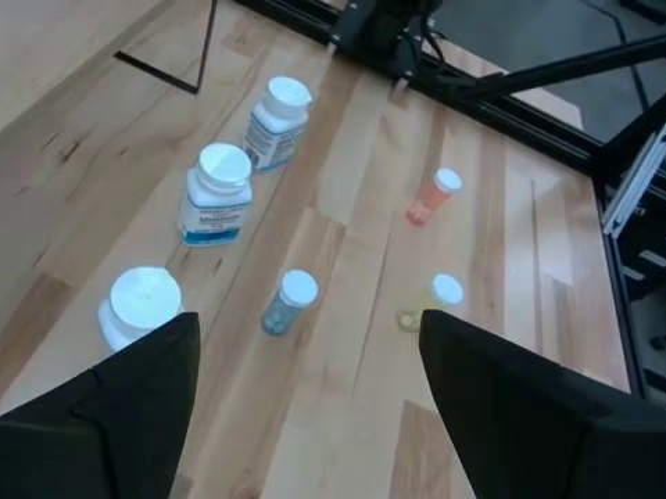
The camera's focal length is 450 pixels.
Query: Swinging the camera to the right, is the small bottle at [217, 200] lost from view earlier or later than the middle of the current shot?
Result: Earlier
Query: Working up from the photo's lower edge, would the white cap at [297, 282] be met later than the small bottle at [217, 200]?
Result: No
